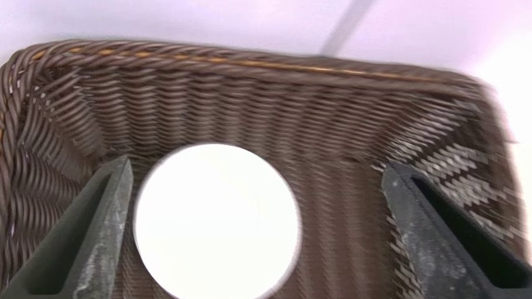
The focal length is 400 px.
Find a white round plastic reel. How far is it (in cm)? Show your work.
Position in the image: (216, 226)
Edges: (133, 227), (300, 227)
Apparent size = 300 - 133 = 167 px
True size ≈ 11.0 cm
Depth = focal length × true size / apparent size = 400 × 11.0 / 167 = 26.3 cm
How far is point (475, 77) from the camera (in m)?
0.257
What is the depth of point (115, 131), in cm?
28.2
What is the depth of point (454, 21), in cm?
20.8
